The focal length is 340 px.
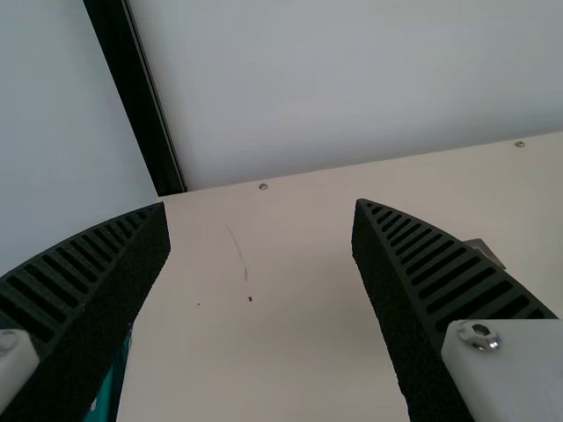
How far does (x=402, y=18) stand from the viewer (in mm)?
482

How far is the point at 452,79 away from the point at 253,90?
32.2 cm

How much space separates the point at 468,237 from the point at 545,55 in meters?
0.364

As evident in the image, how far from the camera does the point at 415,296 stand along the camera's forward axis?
0.277ft

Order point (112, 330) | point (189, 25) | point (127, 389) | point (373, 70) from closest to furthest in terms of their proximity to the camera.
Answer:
point (112, 330) → point (127, 389) → point (189, 25) → point (373, 70)

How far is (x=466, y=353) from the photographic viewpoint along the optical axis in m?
0.065

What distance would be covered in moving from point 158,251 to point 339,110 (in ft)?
1.570

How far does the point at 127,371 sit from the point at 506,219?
0.484m

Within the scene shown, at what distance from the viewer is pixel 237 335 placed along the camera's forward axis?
354 mm

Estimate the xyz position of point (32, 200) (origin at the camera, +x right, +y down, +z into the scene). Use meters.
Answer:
(-0.413, -0.008, 0.564)

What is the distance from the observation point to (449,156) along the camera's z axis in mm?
568

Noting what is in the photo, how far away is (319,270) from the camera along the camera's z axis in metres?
0.409

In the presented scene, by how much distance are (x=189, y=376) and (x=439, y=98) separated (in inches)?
21.50

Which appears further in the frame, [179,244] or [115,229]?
[179,244]

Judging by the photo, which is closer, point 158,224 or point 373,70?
point 158,224

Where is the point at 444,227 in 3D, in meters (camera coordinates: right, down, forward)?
(0.215, 0.029, 0.449)

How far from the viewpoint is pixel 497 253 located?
1.340 ft

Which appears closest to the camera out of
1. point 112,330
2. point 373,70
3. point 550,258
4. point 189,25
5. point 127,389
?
point 112,330

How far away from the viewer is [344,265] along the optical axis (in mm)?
413

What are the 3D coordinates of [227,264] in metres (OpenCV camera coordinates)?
(-0.067, 0.073, 0.427)

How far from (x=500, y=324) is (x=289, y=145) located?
522mm

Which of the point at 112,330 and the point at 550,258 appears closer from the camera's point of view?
the point at 112,330

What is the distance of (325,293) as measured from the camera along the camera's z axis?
38.5cm
